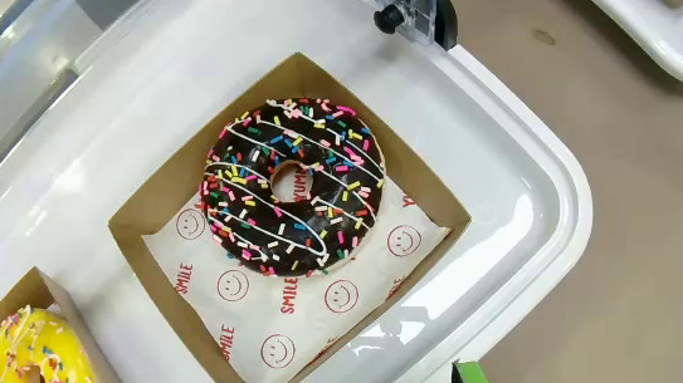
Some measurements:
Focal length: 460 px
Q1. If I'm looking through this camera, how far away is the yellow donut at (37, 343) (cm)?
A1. 23.2 cm

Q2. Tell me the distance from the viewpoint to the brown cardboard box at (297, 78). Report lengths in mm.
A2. 243 mm

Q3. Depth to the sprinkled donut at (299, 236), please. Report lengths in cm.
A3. 20.7 cm

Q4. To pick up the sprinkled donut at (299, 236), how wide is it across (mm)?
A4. 91 mm

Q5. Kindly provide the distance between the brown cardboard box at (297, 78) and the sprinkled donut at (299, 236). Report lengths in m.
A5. 0.096 m

